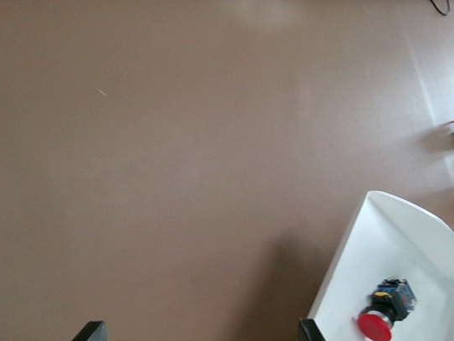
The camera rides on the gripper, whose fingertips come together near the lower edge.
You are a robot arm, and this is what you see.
Where's the drawer at column 389, row 243 relative to the claw, left or right?
Options: right | left

right

my fingertips and the button at column 385, row 312: how far apart?
Options: 5.9 cm | 28.5 cm | 13.0 cm

28.5 cm

